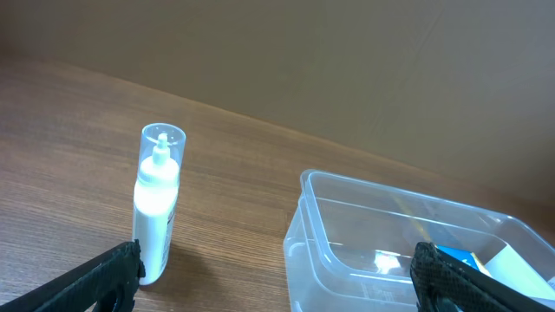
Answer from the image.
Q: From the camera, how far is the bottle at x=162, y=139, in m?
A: ~0.198 meters
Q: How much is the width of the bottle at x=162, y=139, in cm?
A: ~2.8 centimeters
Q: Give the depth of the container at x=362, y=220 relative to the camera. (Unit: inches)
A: ~13.6 inches
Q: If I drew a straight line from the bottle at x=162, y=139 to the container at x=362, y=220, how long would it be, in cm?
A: ~25.3 centimeters
